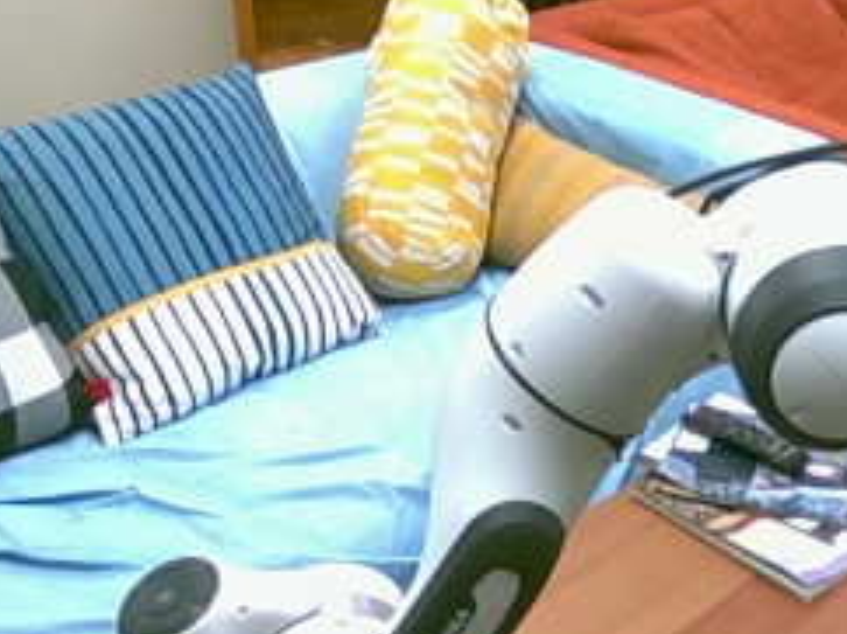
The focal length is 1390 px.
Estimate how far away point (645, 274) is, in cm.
72.3
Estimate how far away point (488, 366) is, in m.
0.76
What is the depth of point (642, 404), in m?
0.77
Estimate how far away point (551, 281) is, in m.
0.74
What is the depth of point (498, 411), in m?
0.76
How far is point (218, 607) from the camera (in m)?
0.84
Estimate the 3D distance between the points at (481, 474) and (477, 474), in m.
0.002
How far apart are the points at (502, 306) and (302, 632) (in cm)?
24.6
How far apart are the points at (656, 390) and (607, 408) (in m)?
0.03
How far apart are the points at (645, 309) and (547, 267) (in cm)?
6.1
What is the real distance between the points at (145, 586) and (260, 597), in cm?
7.3
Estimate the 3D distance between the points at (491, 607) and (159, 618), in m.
0.21
